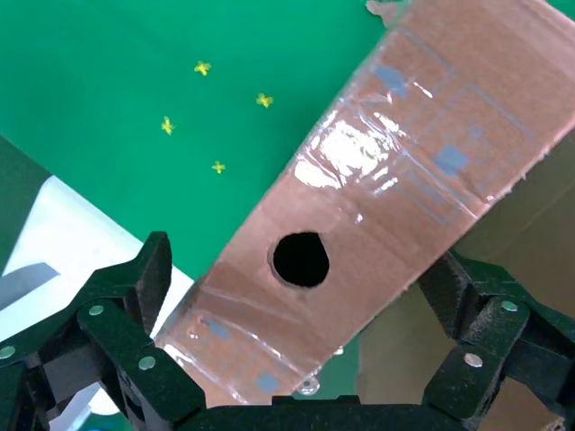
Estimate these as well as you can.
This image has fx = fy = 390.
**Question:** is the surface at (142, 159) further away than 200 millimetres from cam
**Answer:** yep

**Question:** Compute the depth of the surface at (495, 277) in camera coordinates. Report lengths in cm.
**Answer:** It's about 11.9 centimetres away.

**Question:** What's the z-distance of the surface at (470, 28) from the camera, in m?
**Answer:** It's about 0.099 metres away.

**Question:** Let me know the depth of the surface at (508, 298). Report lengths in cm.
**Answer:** Roughly 10.8 centimetres from the viewpoint.

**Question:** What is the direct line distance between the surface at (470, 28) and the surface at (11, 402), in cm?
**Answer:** My estimate is 13.1 centimetres.

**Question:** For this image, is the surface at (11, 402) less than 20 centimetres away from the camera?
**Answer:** yep

